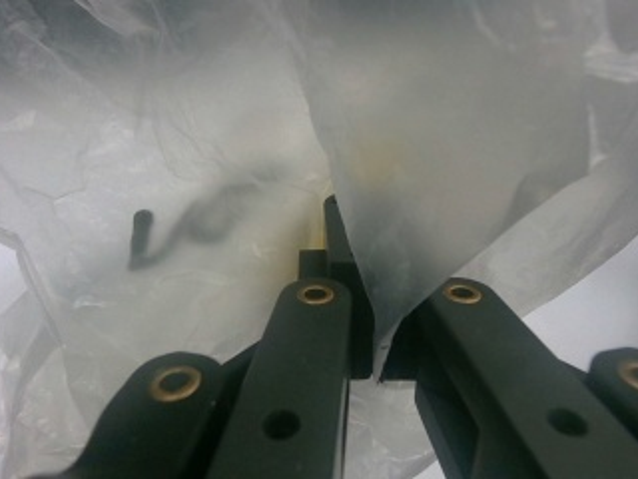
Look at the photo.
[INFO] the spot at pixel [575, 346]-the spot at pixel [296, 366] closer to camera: The spot at pixel [296, 366].
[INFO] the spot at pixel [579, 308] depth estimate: 35.3 cm.
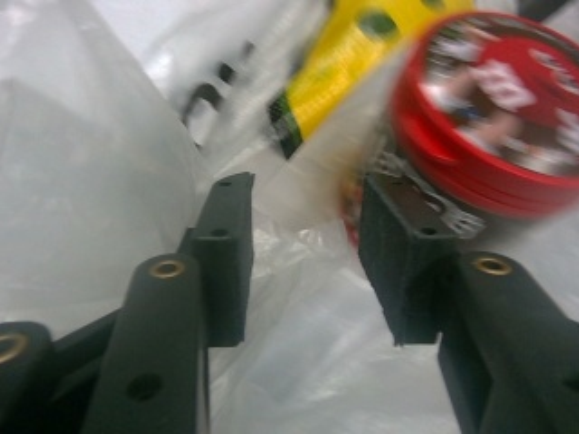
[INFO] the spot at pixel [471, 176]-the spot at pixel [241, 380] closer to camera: The spot at pixel [471, 176].
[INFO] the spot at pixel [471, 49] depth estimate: 10.9 cm.
